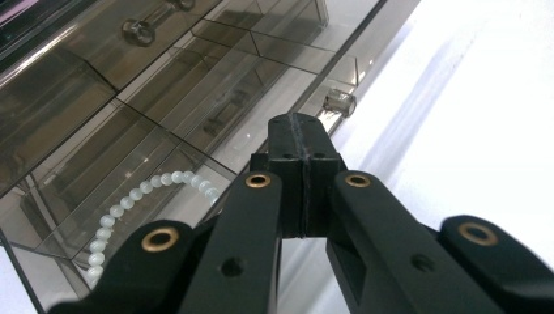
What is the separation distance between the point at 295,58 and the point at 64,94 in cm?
14.8

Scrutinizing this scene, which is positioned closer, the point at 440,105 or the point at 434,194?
the point at 434,194

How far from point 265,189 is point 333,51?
16.3 cm

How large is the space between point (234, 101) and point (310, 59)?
69 millimetres

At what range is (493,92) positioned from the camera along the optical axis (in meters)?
0.146

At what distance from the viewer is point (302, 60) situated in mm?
212

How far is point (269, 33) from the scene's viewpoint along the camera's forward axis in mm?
185

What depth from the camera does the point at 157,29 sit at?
134 mm

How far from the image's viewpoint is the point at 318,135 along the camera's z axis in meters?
0.100

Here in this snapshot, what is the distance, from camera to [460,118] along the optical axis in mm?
144

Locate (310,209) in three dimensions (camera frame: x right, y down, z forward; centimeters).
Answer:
(1.0, 1.6, 8.9)

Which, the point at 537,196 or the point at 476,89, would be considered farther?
the point at 476,89

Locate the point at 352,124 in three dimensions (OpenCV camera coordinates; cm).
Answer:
(4.3, -1.9, 16.4)

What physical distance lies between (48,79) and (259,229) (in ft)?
0.364

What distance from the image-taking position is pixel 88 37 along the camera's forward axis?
116mm

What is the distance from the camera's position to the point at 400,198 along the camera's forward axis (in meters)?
0.131

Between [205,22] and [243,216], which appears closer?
[243,216]

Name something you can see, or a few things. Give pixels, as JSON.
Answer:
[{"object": "white bead bracelet", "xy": [133, 207]}, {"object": "small clear knob", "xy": [340, 101]}]
